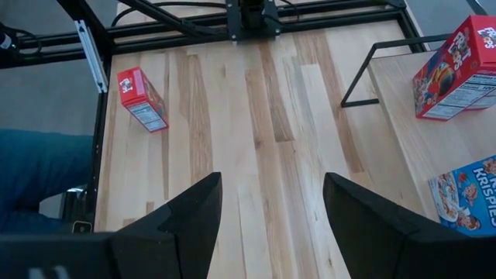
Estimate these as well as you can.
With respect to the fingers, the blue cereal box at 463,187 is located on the right.
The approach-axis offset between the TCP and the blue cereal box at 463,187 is 0.143 metres.
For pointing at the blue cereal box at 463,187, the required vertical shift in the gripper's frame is down.
